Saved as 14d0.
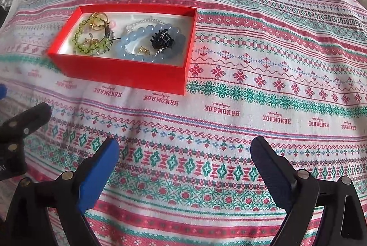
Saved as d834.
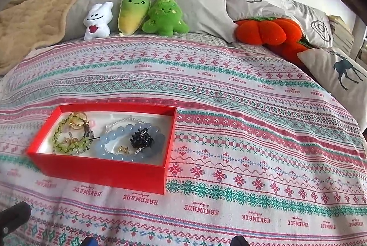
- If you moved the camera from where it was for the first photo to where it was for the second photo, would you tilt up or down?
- Up
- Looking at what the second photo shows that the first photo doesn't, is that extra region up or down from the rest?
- Up
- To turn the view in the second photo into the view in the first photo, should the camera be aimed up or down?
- Down
